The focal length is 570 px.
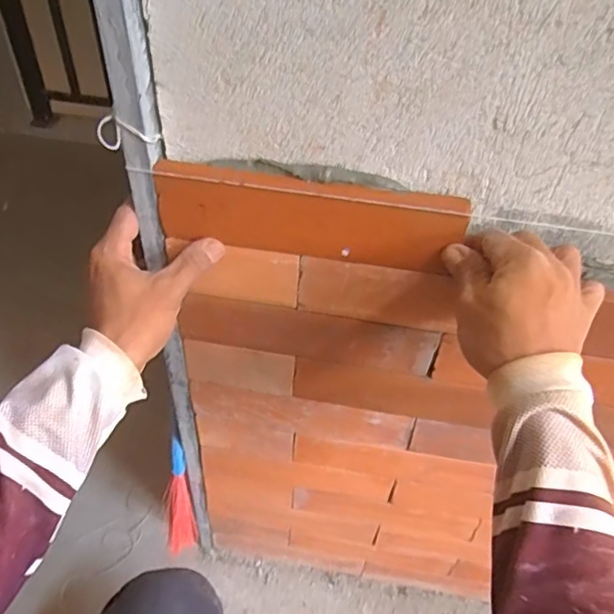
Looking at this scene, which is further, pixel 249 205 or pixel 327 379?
pixel 327 379

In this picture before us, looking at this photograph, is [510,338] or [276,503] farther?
[276,503]

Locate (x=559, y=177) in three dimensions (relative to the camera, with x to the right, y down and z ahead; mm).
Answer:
(174, -89, 390)

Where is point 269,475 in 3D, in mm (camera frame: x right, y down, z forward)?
(-47, 208, 704)

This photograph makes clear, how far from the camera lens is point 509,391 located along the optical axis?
339 mm

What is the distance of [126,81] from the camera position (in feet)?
1.198

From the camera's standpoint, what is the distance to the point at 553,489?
1.010ft

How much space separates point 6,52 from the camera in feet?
4.865

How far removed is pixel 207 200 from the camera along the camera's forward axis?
1.382ft

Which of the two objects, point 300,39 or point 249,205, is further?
point 249,205

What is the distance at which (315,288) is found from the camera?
0.465 m

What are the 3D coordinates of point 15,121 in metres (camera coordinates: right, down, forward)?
(-0.810, -0.515, 1.578)

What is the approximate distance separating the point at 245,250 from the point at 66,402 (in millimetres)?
171

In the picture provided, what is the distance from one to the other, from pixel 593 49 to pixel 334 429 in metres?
0.413

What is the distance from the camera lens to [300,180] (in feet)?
1.339

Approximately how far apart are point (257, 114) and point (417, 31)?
0.386 ft

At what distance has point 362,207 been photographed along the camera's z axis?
1.323ft

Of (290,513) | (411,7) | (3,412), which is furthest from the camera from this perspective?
(290,513)

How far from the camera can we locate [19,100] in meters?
1.557

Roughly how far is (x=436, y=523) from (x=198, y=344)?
0.389 meters

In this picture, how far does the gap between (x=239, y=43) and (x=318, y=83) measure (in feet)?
0.184

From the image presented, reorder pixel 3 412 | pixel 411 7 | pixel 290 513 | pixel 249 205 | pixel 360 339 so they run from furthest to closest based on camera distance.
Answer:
pixel 290 513 → pixel 360 339 → pixel 249 205 → pixel 3 412 → pixel 411 7

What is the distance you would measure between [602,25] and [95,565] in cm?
91.3
